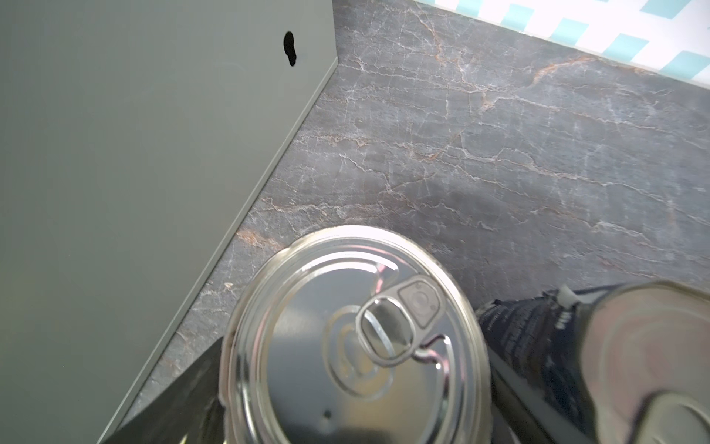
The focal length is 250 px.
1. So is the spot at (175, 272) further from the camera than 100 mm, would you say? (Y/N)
Y
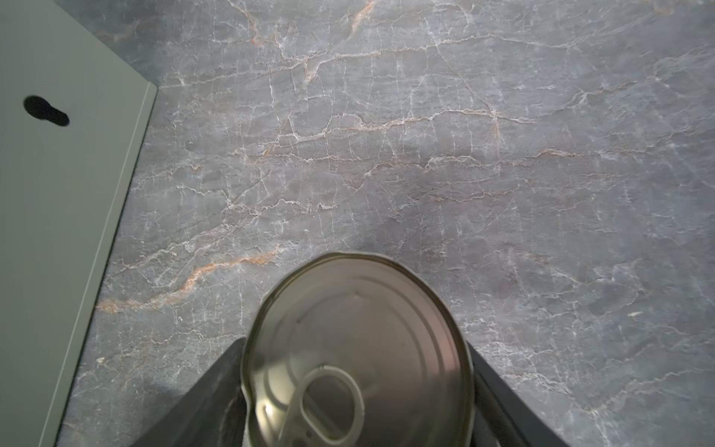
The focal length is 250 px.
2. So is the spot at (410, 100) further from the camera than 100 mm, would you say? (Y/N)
Y
